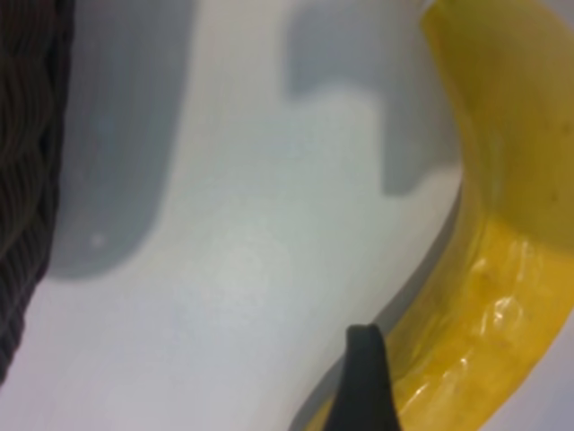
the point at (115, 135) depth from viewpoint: 151 mm
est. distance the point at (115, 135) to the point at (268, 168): 51 mm
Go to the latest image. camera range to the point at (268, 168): 151 mm
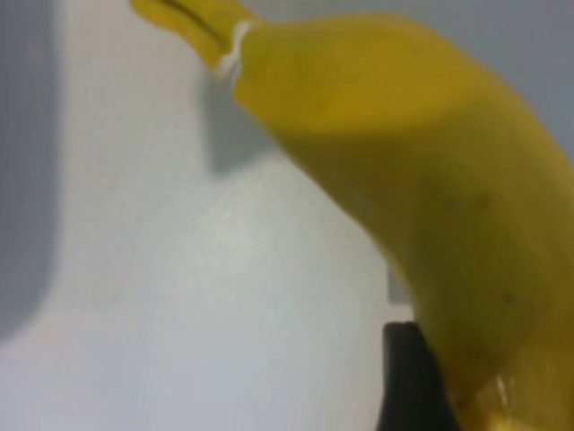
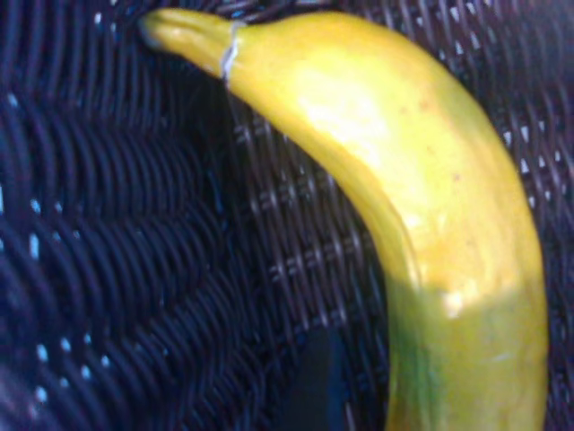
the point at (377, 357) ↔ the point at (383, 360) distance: 2 mm
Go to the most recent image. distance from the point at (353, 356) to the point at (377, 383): 11 mm
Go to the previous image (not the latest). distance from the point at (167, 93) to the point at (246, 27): 22 mm
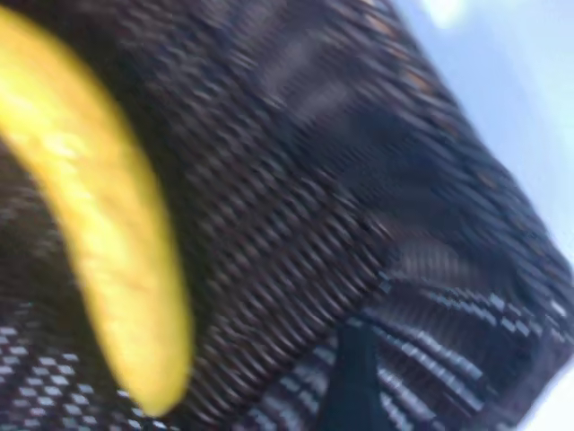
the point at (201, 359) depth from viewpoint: 214 mm
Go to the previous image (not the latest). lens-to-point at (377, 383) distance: 138 mm
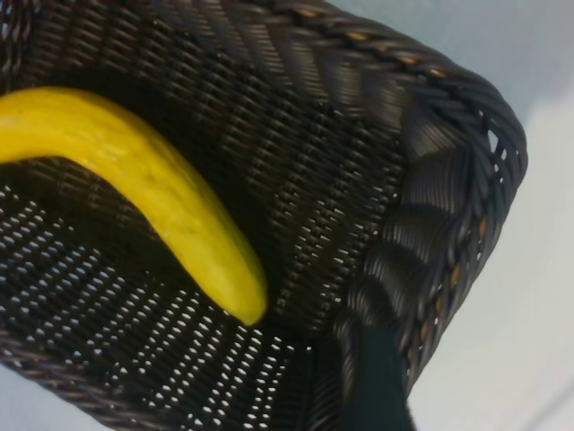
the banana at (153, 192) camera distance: 246 mm
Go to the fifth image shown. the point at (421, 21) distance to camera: 258 mm
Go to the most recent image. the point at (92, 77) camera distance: 284 mm
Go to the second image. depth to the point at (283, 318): 116 mm
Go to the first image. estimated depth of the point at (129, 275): 161 mm
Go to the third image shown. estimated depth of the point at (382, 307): 138 mm
